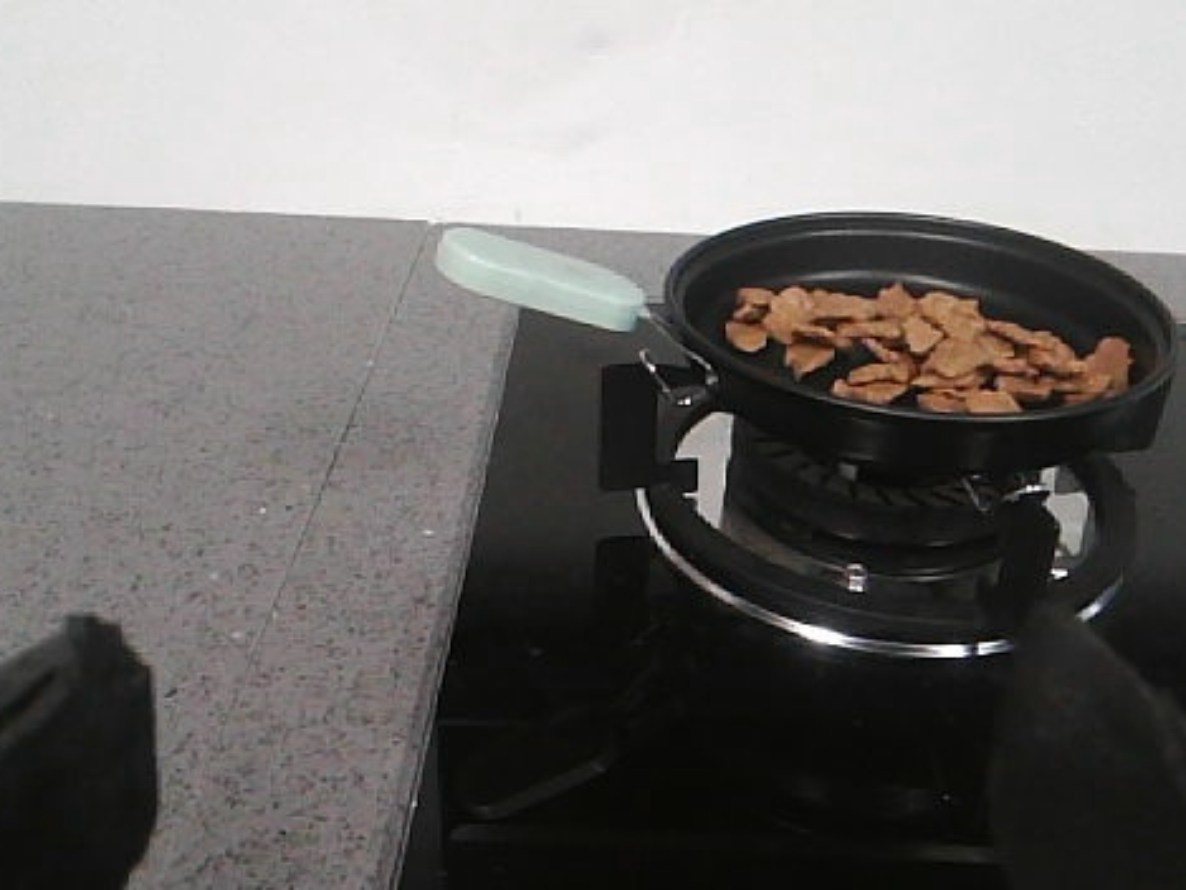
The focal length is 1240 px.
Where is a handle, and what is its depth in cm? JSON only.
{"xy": [499, 266], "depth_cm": 35.5}
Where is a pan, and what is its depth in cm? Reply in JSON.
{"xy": [1027, 279], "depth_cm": 47.2}
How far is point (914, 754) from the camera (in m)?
0.356
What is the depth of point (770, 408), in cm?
37.0
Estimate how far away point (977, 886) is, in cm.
31.8
